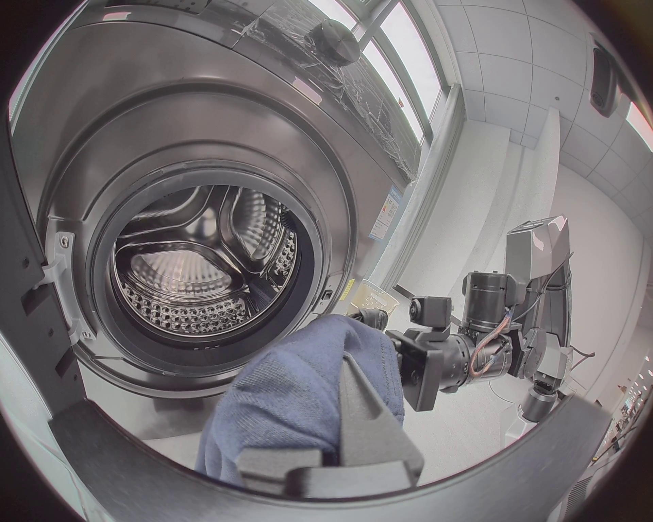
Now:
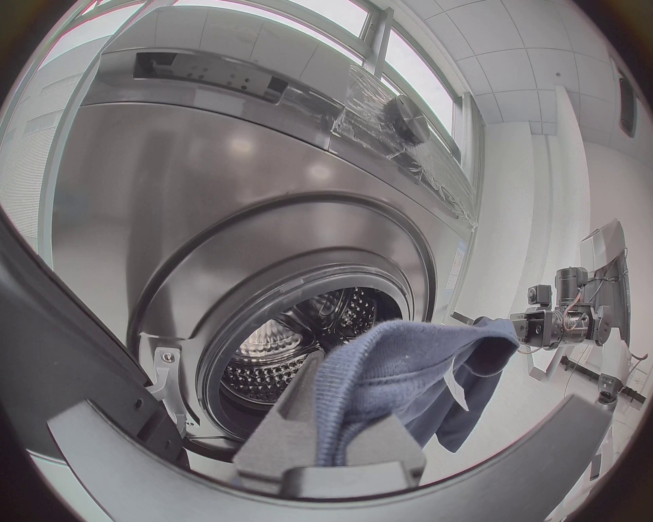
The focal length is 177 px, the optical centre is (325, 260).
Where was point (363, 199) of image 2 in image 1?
[265, 99]
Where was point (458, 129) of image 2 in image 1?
[438, 114]
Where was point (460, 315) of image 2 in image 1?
[404, 290]
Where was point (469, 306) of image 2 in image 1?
[415, 282]
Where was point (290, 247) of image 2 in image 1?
[179, 132]
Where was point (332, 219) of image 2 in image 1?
[227, 111]
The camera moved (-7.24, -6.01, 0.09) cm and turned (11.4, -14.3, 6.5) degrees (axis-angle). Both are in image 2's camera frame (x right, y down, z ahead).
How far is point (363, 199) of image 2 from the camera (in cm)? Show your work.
Match in image 1: (265, 99)
Lens distortion: too large to triangulate
Depth by eye ≈ 16.4 cm
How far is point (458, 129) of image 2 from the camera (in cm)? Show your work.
Match in image 1: (438, 114)
Lens distortion: too large to triangulate
Depth by eye ≈ 137.3 cm
